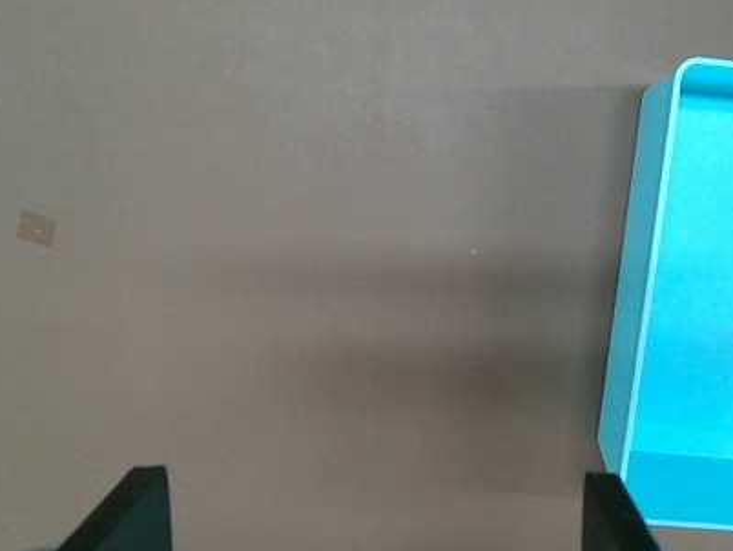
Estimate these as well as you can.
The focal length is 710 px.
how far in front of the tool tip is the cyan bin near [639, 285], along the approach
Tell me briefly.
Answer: That'd be 331 millimeters.
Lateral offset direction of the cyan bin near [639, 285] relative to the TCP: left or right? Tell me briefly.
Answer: For the cyan bin near [639, 285], it's right.
